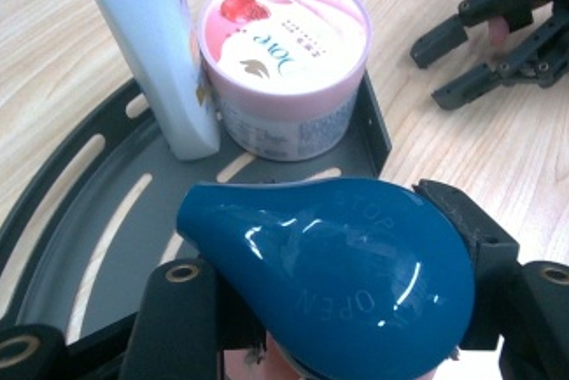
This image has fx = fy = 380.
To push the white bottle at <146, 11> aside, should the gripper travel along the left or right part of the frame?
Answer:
Left
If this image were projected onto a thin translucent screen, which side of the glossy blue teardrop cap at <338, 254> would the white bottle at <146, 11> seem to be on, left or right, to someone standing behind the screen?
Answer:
Right
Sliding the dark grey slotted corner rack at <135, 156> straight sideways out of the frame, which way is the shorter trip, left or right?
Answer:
Left
